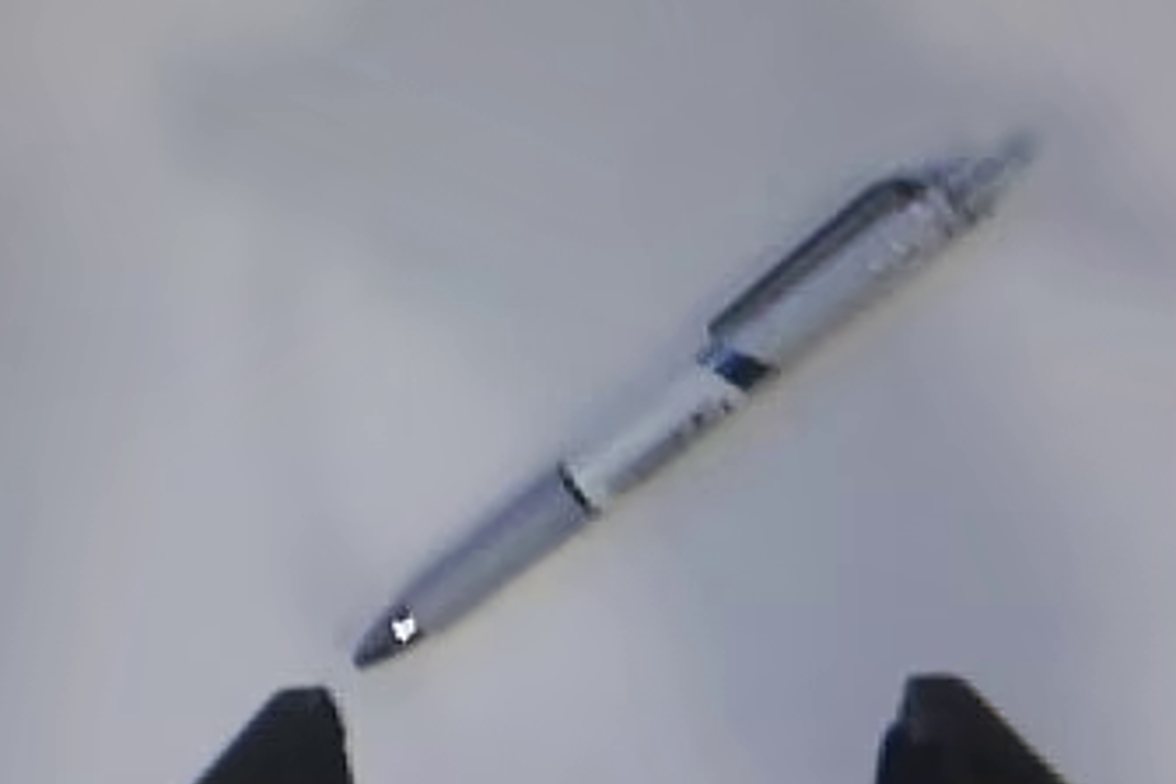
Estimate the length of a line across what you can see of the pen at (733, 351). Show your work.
True size ≈ 14.8 cm
Opposite edges: (366, 636), (1005, 141)
Size in the image = sqrt((1005 - 366)^2 + (636 - 141)^2) = 808 px
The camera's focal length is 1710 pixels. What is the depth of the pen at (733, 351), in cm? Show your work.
Distance = focal length * true size / size in the image = 1710 * 14.8 / 808 = 31.3 cm
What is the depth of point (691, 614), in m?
0.312
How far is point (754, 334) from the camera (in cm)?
30.0
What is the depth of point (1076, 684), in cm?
29.4
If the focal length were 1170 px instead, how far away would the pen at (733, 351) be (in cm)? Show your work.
Distance = focal length * true size / size in the image = 1170 * 14.8 / 808 = 21.4 cm
